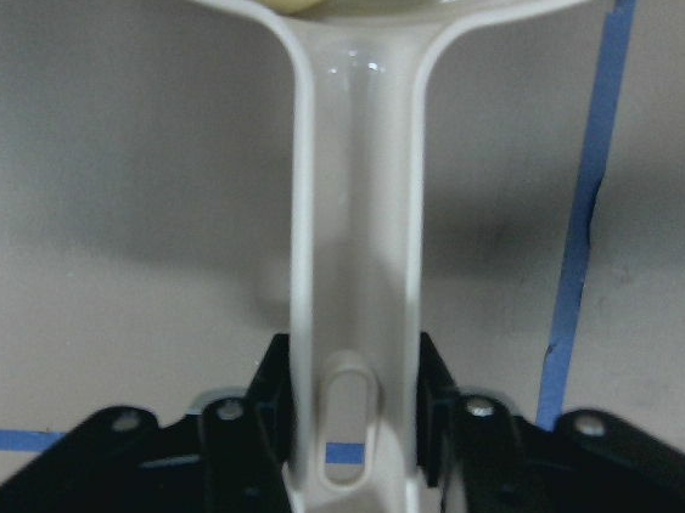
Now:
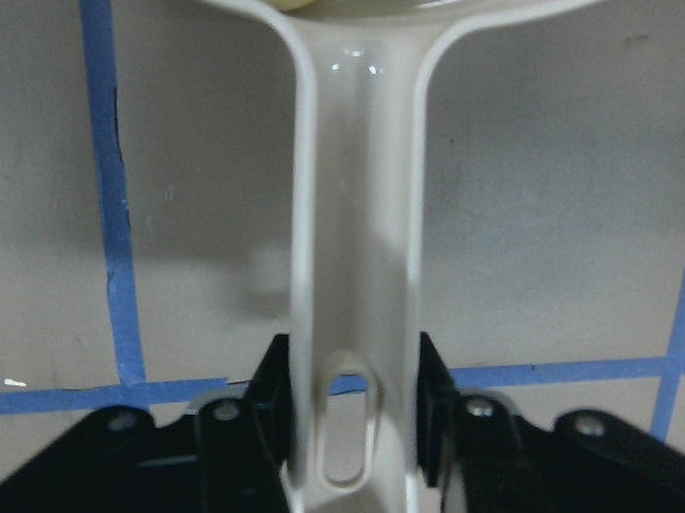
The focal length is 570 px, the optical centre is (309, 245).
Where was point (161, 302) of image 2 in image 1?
[591, 374]
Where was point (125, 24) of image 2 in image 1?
[622, 121]
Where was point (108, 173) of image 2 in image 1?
[574, 253]
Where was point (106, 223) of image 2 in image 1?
[560, 298]
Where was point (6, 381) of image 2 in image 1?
hidden
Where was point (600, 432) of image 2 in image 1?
on the gripper
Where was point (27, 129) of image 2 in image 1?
[512, 210]
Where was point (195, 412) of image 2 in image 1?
on the gripper
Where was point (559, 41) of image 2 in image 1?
out of view
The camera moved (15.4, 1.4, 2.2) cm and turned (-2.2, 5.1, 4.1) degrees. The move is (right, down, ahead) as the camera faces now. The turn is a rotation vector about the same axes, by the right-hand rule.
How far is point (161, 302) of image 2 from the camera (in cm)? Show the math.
Match in image 1: (591, 374)
Lens distortion: small
With the camera's turn undone = (591, 374) rotated by (2.2, -5.1, -4.1) degrees = (536, 329)
Shift in x = 536 − 161 = 375 px
Pixels from centre = 536 − 309 = 227 px
Depth = (focal length × move right − pixels from centre × move ahead) ÷ shift = (570 × 15.4 − 227 × 2.2) ÷ 375 = (8778 − 499.4) ÷ 375 = 8278.6 ÷ 375 = 22.1 cm
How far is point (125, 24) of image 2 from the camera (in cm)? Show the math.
Match in image 1: (622, 121)
Lens distortion: small
With the camera's turn undone = (622, 121) rotated by (2.2, -5.1, -4.1) degrees = (552, 84)
Shift in x = 552 − 125 = 427 px
Pixels from centre = 552 − 309 = 243 px
Depth = (focal length × move right − pixels from centre × move ahead) ÷ shift = (570 × 15.4 − 243 × 2.2) ÷ 427 = (8778 − 534.6) ÷ 427 = 8243.4 ÷ 427 = 19.3 cm
